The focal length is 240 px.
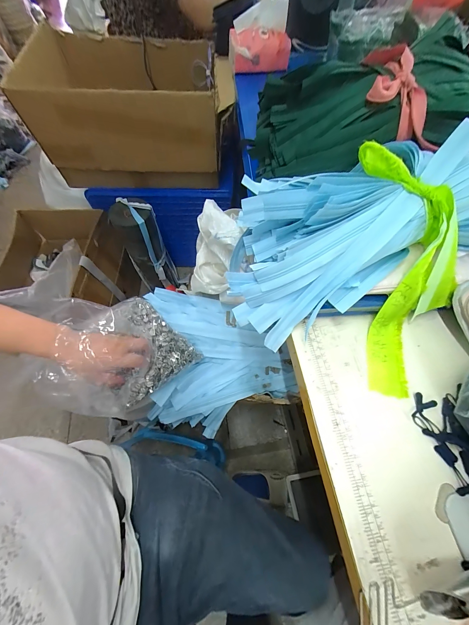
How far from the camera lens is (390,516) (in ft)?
0.93

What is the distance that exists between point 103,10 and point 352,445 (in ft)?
7.09

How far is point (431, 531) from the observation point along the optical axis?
0.28 metres

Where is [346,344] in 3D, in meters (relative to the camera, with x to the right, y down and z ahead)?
(0.175, 0.049, 0.372)

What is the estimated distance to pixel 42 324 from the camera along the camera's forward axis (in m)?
0.37

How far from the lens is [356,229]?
30.5cm

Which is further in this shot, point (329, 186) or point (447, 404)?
point (447, 404)

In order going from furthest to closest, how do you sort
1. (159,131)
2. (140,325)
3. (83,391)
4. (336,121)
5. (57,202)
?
(57,202)
(159,131)
(140,325)
(83,391)
(336,121)

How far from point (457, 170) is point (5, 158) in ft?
6.26

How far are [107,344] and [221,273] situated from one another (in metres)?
0.27

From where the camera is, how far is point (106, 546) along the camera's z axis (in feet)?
0.98

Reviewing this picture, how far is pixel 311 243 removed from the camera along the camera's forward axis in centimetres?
30.0

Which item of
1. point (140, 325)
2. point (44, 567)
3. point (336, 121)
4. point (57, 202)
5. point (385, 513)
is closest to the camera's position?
point (44, 567)

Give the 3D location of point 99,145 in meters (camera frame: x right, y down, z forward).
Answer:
(-0.374, -0.464, 0.657)

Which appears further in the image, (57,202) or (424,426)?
(57,202)

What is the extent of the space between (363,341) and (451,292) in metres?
0.14

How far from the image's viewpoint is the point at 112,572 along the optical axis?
296 millimetres

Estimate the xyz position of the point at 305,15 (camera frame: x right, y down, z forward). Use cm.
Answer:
(23.0, -96.4, 75.1)

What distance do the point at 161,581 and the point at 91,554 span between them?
13.5 centimetres

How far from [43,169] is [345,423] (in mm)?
1462

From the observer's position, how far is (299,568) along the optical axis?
15.59 inches

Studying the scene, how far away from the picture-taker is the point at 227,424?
929 mm

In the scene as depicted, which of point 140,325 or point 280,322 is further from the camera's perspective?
point 140,325
